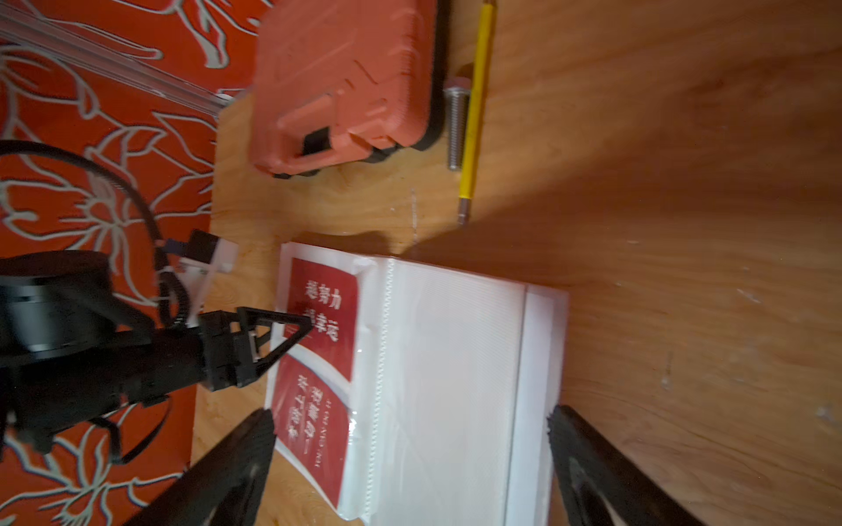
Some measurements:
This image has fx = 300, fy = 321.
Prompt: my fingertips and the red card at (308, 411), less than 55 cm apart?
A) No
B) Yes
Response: B)

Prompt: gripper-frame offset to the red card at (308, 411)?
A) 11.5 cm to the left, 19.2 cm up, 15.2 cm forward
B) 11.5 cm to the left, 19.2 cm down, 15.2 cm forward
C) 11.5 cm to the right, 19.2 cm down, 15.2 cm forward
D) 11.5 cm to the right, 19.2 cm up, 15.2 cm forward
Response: B)

